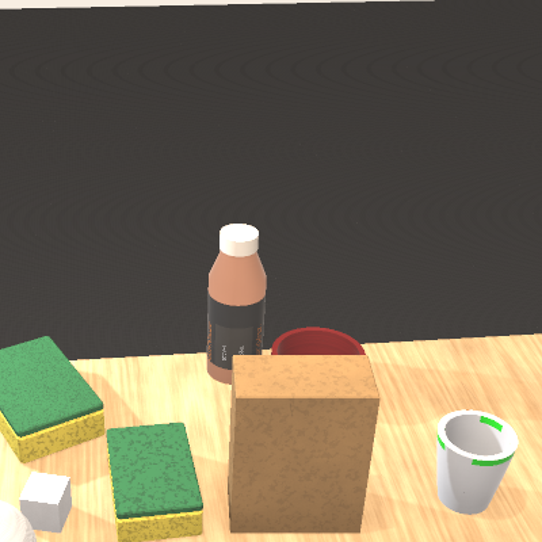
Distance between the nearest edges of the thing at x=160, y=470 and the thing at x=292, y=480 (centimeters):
2
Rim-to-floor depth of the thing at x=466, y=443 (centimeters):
5
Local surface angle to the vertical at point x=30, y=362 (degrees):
90
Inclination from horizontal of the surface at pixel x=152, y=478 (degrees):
0
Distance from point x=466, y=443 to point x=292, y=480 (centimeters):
14
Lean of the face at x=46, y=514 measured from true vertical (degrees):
0
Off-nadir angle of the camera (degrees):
60
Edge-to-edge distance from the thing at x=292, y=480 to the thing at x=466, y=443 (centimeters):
5
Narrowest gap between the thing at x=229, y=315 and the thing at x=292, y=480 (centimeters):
12
